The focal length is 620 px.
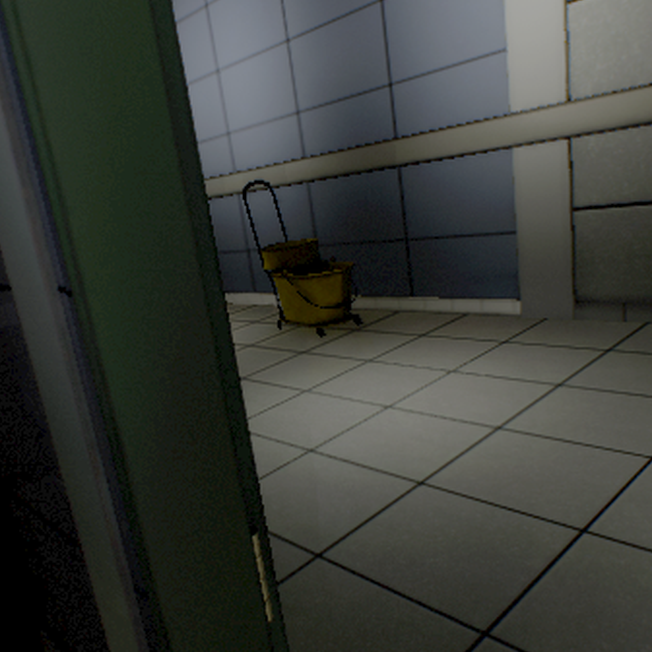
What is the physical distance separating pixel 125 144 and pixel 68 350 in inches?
11.7

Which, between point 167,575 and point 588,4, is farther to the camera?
point 588,4

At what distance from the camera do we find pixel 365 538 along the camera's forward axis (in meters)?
1.83

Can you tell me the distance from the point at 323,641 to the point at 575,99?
9.76 ft

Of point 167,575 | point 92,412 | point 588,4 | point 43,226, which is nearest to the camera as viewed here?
point 43,226

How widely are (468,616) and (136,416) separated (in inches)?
40.2

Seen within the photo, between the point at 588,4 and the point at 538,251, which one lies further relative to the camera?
the point at 538,251

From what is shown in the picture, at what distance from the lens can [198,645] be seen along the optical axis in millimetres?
968

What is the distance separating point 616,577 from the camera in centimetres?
159

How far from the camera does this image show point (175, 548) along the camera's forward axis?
0.92 metres

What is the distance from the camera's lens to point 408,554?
5.70 feet

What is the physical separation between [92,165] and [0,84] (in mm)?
149

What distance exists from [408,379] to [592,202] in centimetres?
138

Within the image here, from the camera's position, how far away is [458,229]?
4.08 metres

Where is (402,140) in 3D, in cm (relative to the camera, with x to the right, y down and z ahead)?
(43, -115, 410)

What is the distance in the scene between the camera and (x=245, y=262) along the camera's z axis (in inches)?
216

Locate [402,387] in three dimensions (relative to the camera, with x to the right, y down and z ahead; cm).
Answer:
(33, 30, 303)

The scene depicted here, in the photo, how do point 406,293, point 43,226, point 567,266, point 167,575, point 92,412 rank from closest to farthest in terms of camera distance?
point 43,226 → point 92,412 → point 167,575 → point 567,266 → point 406,293

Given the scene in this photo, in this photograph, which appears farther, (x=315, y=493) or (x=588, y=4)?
(x=588, y=4)

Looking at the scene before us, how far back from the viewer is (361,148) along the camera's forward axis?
14.2 feet

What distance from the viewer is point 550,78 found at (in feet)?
11.5

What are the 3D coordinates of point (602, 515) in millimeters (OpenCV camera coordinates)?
(740, 530, 1849)

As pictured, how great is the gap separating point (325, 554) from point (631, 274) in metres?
2.50
